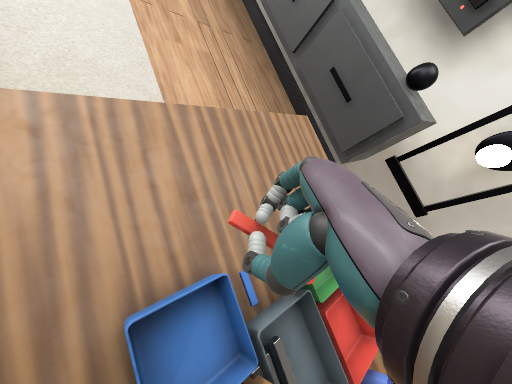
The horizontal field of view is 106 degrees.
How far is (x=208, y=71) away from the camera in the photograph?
1653mm

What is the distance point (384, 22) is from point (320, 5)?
0.728m

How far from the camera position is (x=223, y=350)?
0.288 metres

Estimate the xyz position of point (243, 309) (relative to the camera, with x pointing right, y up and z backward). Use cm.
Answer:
(-2.1, -19.8, -32.8)

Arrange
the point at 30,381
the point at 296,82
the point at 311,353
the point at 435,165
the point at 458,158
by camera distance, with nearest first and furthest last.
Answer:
the point at 30,381
the point at 311,353
the point at 458,158
the point at 435,165
the point at 296,82

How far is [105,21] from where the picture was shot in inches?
49.67

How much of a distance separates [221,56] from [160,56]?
2.004 ft

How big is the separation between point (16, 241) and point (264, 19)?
3.033m

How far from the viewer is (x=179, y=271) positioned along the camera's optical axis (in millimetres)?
297

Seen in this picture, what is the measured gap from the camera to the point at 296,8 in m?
1.288

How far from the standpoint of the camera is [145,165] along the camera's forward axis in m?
0.327

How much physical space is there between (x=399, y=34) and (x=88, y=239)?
85.14 inches

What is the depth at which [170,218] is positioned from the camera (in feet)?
1.043

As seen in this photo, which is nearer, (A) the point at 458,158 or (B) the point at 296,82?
(A) the point at 458,158

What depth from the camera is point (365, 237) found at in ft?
0.243

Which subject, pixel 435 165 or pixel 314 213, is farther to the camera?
pixel 435 165

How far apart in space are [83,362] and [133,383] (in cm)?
6.1

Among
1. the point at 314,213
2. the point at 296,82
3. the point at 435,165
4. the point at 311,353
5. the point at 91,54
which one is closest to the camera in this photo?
the point at 314,213

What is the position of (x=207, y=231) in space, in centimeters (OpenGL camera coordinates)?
(-8.6, -7.0, -34.3)

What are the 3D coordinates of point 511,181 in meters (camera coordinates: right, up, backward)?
(1.570, 0.065, -1.196)

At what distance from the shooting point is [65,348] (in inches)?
8.33

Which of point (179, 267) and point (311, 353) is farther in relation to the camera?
point (311, 353)

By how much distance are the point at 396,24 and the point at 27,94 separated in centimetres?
213.6
